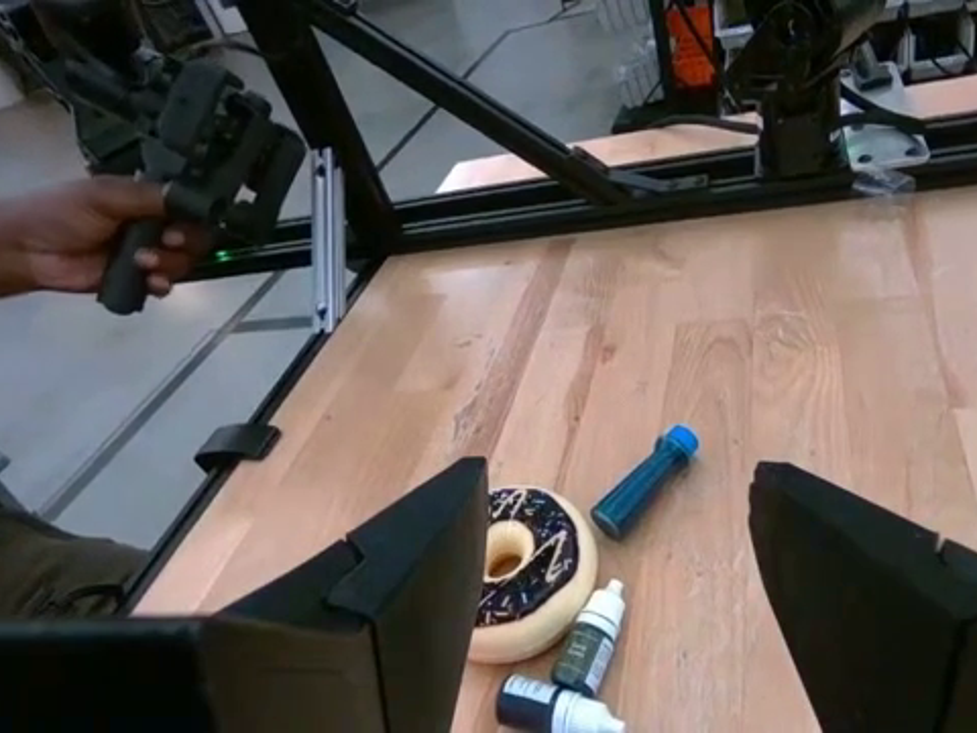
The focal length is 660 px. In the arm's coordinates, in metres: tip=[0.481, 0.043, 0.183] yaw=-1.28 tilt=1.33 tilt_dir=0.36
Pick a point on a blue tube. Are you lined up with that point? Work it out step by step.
Blue tube: at (646, 479)
Spot straight below the gripper: below the image
Offset right in the image ≈ -0.005 m
Offset up in the image ≈ 0.147 m
Image right, in the arm's axes = (cos(yaw), sin(yaw)) = (cos(-1.28), sin(-1.28)) = (0.287, -0.958)
Image up, in the arm's axes = (-sin(yaw), cos(yaw)) = (0.958, 0.287)
Move = offset right * image right + offset up * image up = -0.005 * (0.287, -0.958) + 0.147 * (0.958, 0.287) = (0.139, 0.047) m
New position = tip + move = (0.481, 0.043) + (0.139, 0.047) = (0.620, 0.090) m
Distance to move = sqrt(0.139^2 + 0.047^2) = 0.147 m
Lined up (within 0.02 m)? 0.147 >= 0.02, so no
